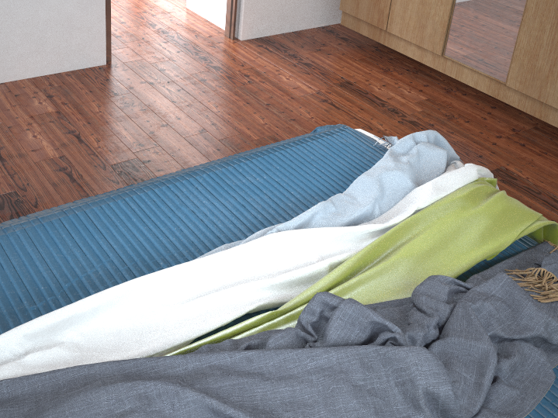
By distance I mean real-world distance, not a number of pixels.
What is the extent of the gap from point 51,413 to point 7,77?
2569 mm

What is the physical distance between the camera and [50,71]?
3.63 meters

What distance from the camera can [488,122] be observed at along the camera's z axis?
3.65 meters

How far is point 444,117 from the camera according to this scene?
3.65 m

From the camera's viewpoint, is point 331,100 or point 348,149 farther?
point 331,100

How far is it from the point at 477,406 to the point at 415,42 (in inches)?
109

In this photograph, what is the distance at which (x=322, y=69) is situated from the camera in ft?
13.3

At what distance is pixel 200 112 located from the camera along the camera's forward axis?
3432 millimetres

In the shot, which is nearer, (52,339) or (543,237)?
(52,339)

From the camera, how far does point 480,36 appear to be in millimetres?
3551

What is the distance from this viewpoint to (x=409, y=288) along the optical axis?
1.90 m

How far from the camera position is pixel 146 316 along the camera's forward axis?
1762mm

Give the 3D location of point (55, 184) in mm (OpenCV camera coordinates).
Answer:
(-914, -103, 2790)

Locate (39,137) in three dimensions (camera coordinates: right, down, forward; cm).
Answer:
(-109, -32, 308)

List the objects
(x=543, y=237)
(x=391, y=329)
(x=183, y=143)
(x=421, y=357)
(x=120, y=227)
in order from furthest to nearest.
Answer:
(x=183, y=143) > (x=543, y=237) > (x=120, y=227) > (x=391, y=329) > (x=421, y=357)

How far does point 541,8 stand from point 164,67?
6.75 ft

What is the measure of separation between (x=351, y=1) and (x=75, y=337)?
125 inches

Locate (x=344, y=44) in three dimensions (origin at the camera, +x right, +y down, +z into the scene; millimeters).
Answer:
(444, -1095, 4431)

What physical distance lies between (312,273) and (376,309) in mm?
243

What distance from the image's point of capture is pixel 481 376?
1589mm

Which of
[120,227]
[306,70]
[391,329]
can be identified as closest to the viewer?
[391,329]

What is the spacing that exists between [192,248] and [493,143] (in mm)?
1982

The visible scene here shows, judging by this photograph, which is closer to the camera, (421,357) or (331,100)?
(421,357)
